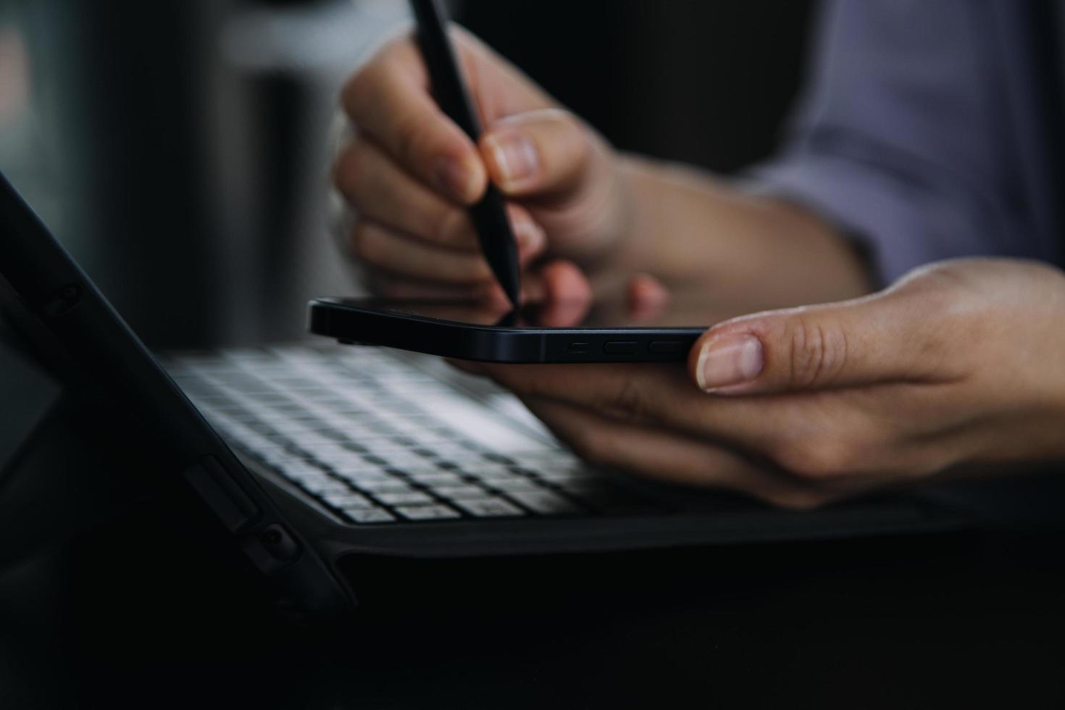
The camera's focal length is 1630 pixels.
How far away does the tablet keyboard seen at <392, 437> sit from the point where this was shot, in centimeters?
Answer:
42.1 cm, roughly.
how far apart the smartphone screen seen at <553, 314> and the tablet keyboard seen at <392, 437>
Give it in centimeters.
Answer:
Estimated: 6.4 cm.
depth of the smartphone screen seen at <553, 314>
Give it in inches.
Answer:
It's about 15.1 in away.
